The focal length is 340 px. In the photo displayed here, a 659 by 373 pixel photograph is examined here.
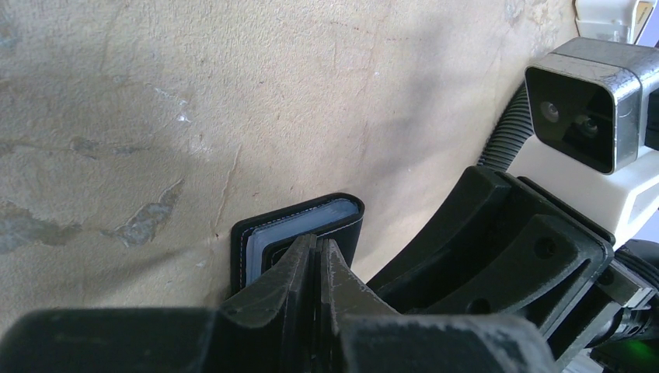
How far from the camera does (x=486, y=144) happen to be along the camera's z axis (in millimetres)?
366

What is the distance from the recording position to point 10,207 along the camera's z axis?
90mm

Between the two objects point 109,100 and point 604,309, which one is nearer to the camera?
point 109,100

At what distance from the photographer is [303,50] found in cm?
14.1

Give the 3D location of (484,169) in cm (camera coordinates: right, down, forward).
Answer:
(7.2, -0.9, 16.0)

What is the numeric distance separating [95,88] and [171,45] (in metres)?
0.03

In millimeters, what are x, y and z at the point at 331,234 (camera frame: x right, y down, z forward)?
(-1, 24, 172)

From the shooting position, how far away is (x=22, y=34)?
0.261 feet

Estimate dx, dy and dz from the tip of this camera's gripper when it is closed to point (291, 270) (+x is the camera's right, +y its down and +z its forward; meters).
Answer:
(-0.005, 0.000, -0.049)

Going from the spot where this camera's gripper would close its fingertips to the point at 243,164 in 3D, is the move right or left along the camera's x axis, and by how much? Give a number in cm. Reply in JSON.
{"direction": "left", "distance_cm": 3.1}

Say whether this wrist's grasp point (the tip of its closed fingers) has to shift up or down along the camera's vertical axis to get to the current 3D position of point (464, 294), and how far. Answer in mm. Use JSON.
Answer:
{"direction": "down", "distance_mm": 18}

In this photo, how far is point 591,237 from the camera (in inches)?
4.72

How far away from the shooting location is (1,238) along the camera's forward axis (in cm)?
9.2

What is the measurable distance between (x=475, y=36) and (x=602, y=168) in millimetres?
162

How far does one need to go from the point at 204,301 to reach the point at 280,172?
7.0 cm

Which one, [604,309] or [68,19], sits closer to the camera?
[68,19]

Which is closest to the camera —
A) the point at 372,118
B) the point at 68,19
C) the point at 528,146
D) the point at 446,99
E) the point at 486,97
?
the point at 68,19

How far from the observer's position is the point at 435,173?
29.6cm

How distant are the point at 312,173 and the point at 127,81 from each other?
0.10m

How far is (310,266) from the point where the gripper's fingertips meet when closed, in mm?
29

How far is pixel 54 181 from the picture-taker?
0.10 meters

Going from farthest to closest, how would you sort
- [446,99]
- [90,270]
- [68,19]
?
[446,99]
[90,270]
[68,19]

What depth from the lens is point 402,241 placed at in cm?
30.0

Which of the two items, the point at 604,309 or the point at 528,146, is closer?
the point at 604,309

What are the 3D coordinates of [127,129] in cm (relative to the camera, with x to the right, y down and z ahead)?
(-6.5, -1.8, 10.4)

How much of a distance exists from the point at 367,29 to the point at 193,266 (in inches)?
5.42
